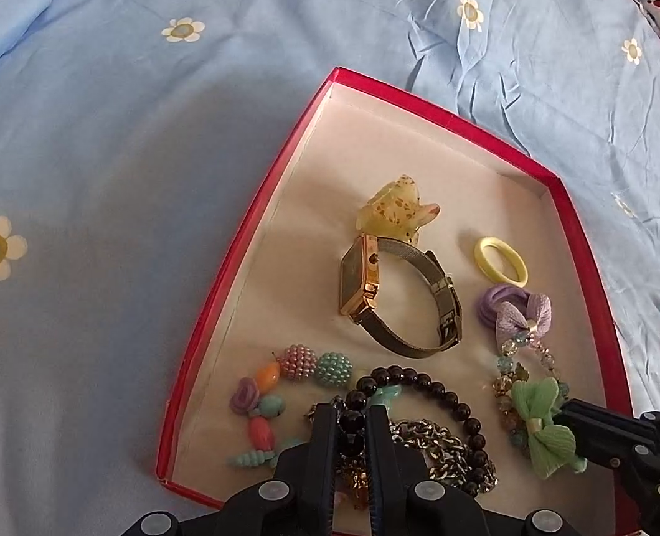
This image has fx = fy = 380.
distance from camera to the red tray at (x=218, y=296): 4.7 inches
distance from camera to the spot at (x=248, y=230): 5.7 inches
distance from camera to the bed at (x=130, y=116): 9.4 inches
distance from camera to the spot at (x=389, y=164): 9.7 inches
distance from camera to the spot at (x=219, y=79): 11.6 inches
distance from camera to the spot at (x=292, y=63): 14.0 inches
